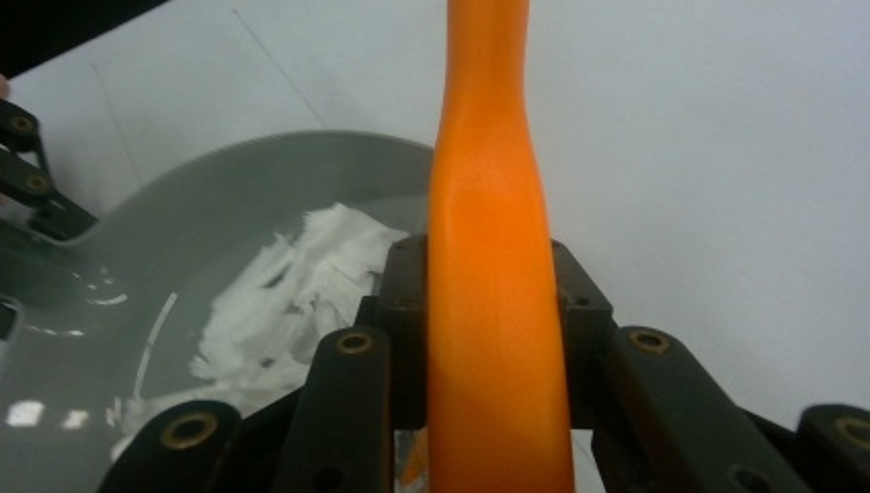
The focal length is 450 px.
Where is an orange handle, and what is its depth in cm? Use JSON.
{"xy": [499, 438], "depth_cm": 6.9}
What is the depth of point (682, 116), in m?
0.18
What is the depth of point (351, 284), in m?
0.16
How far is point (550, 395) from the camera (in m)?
0.07
